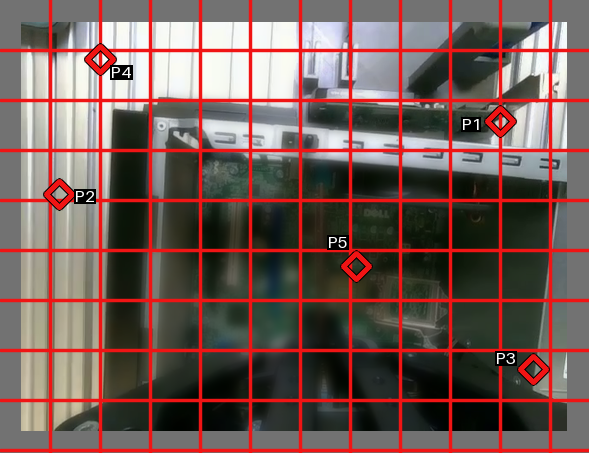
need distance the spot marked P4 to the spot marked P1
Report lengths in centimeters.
roughly 41.9 cm
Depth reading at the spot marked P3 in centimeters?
roughly 21.2 cm
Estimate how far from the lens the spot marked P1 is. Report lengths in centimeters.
roughly 35.0 cm
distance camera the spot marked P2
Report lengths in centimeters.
roughly 35.1 cm
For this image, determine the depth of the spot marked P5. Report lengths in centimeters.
roughly 34.5 cm
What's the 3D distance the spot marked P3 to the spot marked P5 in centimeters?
roughly 16.8 cm
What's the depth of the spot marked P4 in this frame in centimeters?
roughly 34.1 cm
